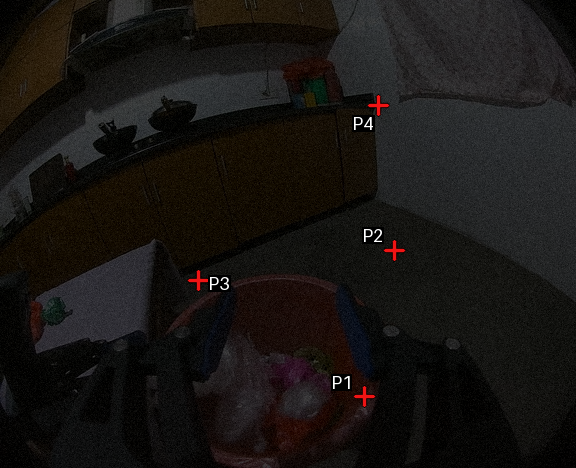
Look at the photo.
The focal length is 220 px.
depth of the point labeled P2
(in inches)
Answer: About 44.1 in from the camera.
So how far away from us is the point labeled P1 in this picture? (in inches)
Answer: About 6.2 in.
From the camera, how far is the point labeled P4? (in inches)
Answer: Approximately 50.7 in.
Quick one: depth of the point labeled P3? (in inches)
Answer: Its depth is about 46.0 in.
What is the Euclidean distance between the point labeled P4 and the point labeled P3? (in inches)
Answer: Approximately 65.5 in.
